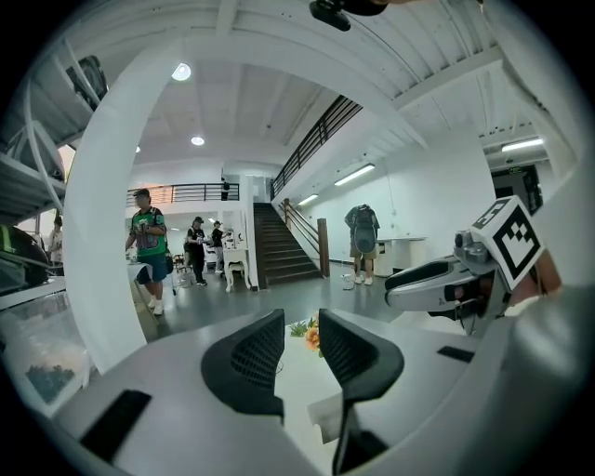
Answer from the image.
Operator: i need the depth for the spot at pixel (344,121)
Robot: ~217.1 centimetres.
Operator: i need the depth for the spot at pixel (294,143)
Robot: ~605.8 centimetres.
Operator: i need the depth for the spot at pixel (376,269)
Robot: ~264.2 centimetres.
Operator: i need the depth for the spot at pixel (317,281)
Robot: ~268.2 centimetres.
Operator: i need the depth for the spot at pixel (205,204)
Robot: ~525.3 centimetres.
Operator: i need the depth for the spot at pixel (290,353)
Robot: ~38.5 centimetres.
